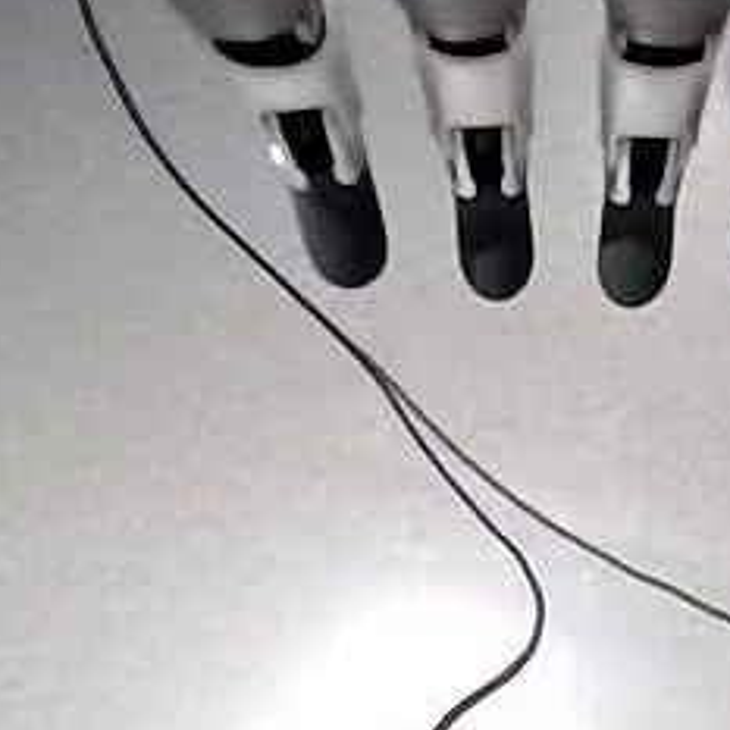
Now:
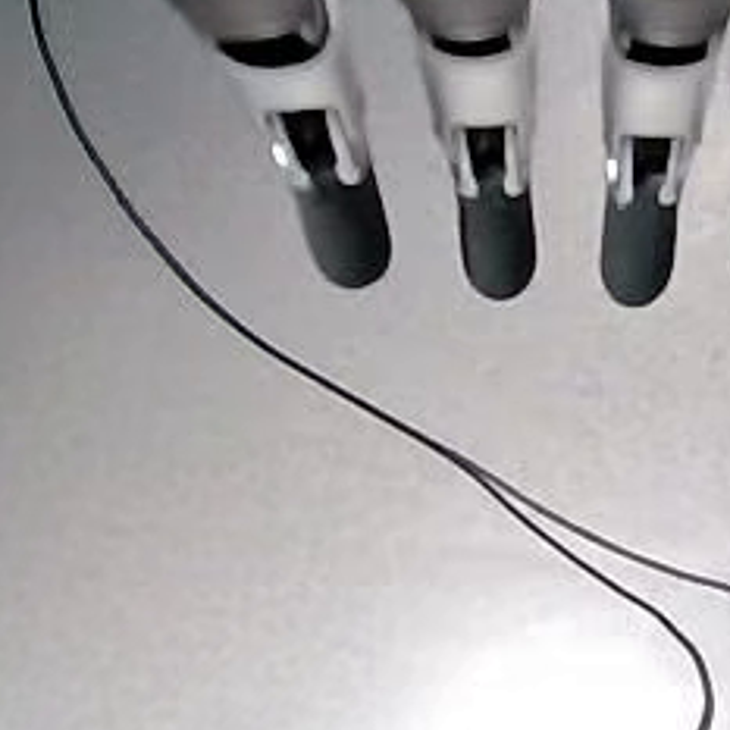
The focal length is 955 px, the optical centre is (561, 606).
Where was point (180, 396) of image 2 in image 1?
[101, 229]
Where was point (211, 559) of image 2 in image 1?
[92, 403]
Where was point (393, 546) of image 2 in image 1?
[282, 432]
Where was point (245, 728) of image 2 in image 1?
[86, 582]
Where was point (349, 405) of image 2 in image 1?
[273, 283]
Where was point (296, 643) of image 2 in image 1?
[159, 508]
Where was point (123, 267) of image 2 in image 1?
[75, 85]
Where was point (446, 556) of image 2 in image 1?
[334, 454]
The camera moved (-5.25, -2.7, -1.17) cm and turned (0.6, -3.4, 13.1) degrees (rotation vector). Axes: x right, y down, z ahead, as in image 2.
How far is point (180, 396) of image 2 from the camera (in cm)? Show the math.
Same point in image 1: (101, 229)
Lens distortion: too large to triangulate
Depth by eye ≈ 76.1 cm
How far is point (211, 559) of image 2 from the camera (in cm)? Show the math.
Same point in image 1: (92, 403)
Lens distortion: too large to triangulate
Depth by eye ≈ 72.8 cm
